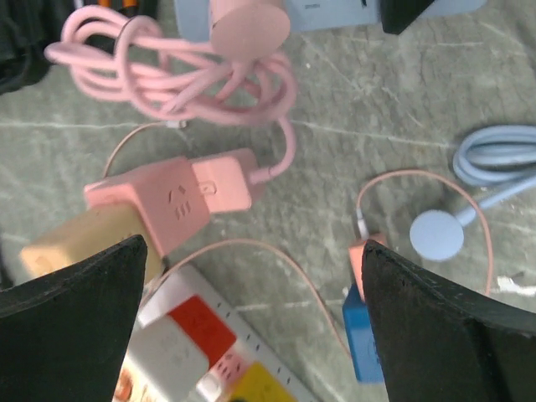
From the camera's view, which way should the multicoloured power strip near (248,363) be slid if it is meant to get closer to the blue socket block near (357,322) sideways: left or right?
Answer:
right
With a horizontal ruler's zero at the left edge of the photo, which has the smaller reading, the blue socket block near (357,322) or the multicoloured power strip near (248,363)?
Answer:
the multicoloured power strip
